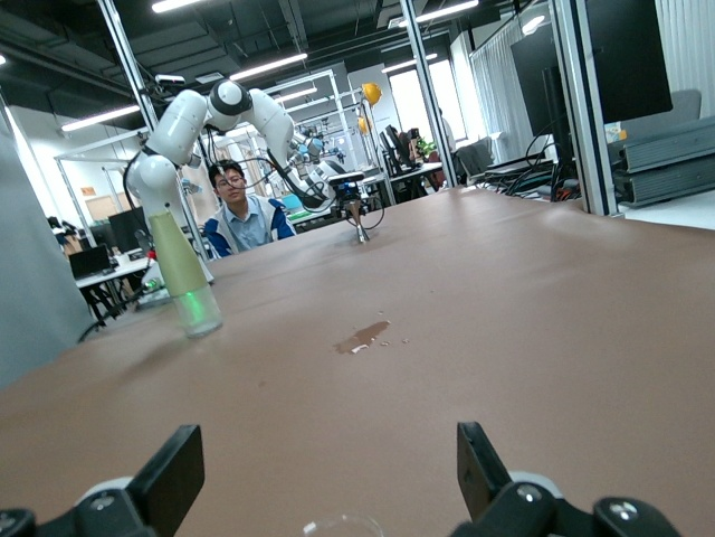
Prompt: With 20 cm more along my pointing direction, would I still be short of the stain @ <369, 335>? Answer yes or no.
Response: yes

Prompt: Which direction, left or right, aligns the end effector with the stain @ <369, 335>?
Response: right

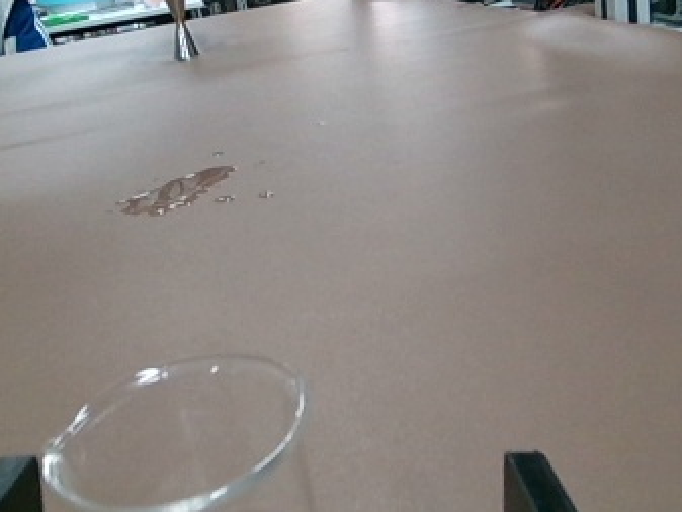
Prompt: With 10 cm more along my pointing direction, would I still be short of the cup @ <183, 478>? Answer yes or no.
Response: no

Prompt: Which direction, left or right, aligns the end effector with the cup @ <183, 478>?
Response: left

